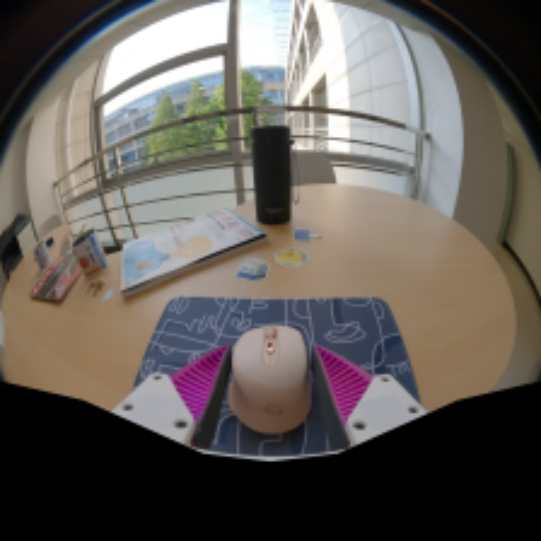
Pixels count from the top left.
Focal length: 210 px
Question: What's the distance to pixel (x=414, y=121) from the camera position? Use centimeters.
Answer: Approximately 113.9 centimeters.

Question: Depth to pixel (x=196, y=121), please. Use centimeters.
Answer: Approximately 122.6 centimeters.

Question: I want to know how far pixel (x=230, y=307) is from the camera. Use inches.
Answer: Approximately 10.4 inches.

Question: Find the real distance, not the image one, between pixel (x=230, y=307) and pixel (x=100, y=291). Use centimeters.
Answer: Approximately 27.2 centimeters.

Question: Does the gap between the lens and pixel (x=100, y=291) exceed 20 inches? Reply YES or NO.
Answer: NO.

